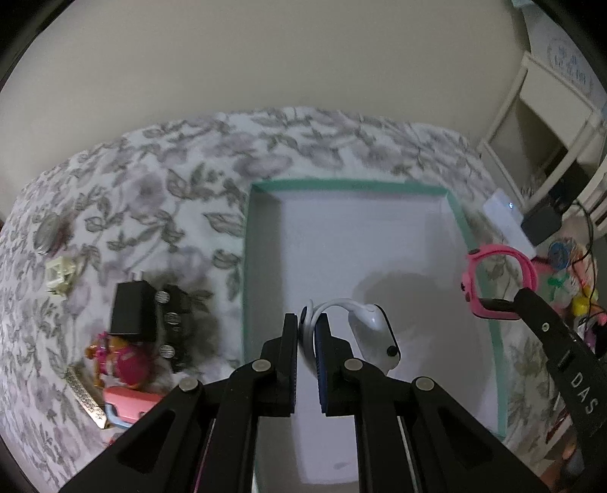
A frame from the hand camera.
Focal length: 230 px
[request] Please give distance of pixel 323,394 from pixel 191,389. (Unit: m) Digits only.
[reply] 0.045
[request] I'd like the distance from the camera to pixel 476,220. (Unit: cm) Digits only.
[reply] 25.0
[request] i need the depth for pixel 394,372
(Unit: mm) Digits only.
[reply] 168
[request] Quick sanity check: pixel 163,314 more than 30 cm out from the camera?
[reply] no
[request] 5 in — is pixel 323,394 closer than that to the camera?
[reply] yes
